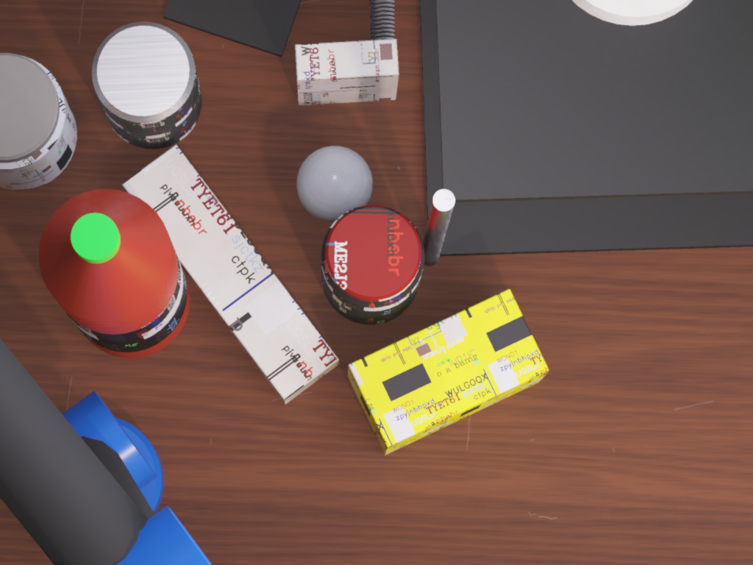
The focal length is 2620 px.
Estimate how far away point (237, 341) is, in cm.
196.0
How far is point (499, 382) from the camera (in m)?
1.874
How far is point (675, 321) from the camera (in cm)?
196.8
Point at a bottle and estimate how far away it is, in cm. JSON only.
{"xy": [115, 272], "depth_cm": 168.7}
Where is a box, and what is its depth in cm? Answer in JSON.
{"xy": [447, 371], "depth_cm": 187.4}
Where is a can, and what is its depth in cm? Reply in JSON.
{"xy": [147, 84], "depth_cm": 187.3}
